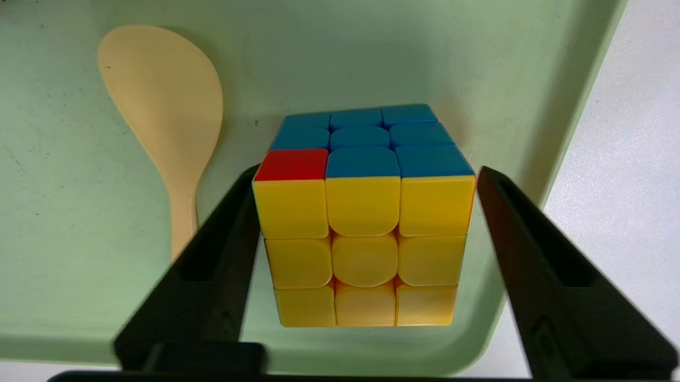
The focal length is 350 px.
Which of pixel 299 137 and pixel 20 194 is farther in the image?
pixel 20 194

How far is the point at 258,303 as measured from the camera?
185 mm

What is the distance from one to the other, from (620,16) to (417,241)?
0.098m

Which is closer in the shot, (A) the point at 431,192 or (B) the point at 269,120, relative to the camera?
(A) the point at 431,192

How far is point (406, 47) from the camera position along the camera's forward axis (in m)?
0.119

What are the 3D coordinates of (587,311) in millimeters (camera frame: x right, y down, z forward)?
(48, 23, 67)

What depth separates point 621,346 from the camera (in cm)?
6.0

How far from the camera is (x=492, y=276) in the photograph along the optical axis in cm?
17.1

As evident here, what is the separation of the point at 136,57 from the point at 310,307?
10.0 cm

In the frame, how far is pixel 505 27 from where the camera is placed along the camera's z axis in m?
0.116

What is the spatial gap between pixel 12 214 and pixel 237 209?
141 mm

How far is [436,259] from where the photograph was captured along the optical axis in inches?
3.50

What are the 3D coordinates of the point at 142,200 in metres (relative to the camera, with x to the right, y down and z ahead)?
(-0.090, 0.003, 0.154)

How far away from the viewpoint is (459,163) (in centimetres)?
8.2

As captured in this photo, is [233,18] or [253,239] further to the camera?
[233,18]

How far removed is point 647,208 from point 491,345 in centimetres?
10.8

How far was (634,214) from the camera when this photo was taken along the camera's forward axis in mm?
155
